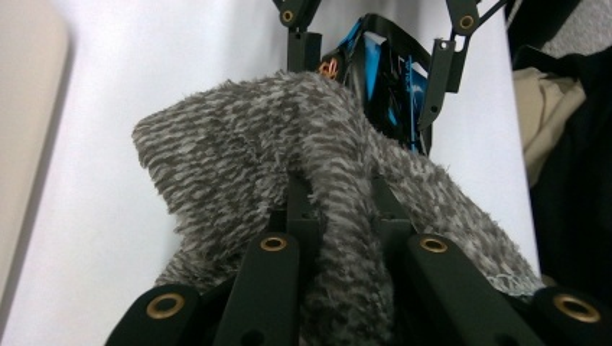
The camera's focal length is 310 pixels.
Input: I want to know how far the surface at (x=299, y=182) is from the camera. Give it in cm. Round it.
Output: The estimated depth of the surface at (x=299, y=182) from the camera is 9 centimetres.
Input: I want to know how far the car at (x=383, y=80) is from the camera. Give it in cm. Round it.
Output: The distance between the lens and the car at (x=383, y=80) is 14 centimetres.
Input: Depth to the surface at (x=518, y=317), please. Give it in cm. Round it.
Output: Looking through the camera, the surface at (x=518, y=317) is about 5 centimetres away.
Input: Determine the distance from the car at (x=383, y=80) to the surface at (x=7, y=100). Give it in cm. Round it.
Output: The real-world distance between the car at (x=383, y=80) and the surface at (x=7, y=100) is approximately 20 centimetres.
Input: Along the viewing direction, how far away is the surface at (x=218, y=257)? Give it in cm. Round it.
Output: The distance from the camera to the surface at (x=218, y=257) is 8 centimetres.
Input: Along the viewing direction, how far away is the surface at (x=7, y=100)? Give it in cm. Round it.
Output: Measured from the camera, the surface at (x=7, y=100) is 17 centimetres away.
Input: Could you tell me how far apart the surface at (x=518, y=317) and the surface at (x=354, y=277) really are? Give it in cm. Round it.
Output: From the surface at (x=518, y=317) to the surface at (x=354, y=277) it is 3 centimetres.
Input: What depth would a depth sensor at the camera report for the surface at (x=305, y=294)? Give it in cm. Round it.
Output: In this image, the depth of the surface at (x=305, y=294) is roughly 7 centimetres.
